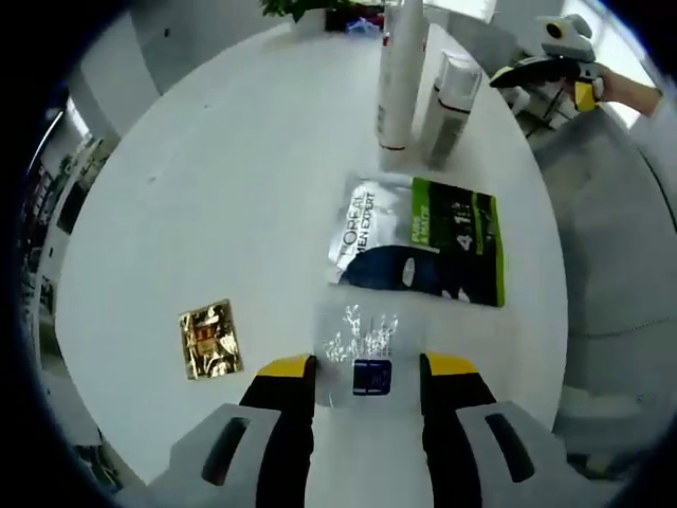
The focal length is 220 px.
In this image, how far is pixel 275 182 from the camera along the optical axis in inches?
8.33

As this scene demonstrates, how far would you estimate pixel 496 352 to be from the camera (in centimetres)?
15.3

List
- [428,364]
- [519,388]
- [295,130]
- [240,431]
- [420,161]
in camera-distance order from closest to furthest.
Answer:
[240,431], [428,364], [519,388], [420,161], [295,130]

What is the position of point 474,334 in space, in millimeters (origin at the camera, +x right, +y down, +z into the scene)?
(94, 61, 160)

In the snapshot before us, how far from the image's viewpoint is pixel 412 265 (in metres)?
0.177

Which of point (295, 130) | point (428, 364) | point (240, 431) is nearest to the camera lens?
point (240, 431)

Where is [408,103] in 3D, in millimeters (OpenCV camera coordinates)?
(38, -122, 139)

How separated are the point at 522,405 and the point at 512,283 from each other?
0.397 ft

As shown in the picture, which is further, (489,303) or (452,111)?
(489,303)

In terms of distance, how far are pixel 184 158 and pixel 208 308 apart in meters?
0.255

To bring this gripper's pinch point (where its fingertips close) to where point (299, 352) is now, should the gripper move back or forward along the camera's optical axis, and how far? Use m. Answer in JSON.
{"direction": "forward", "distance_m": 0.031}

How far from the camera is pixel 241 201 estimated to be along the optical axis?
204mm

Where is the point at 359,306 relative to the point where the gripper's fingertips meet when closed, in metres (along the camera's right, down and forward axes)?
(0.002, -0.016, 0.044)

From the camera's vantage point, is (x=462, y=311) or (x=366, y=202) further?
(x=366, y=202)

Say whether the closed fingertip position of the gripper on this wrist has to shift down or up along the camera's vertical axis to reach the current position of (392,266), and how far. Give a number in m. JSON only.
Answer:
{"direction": "up", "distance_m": 0.046}

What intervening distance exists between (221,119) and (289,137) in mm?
177

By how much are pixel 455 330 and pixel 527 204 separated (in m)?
0.181

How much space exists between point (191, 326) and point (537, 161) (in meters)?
0.492

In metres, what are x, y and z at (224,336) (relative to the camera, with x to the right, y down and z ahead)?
(-0.115, 0.064, 0.157)

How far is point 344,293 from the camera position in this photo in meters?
0.171

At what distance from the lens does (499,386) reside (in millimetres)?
142

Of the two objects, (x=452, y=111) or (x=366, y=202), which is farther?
(x=366, y=202)

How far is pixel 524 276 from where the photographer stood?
0.581 ft

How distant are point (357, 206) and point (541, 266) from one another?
203mm

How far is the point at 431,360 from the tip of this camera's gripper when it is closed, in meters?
0.046

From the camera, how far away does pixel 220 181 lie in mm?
215

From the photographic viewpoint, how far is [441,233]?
0.612 feet
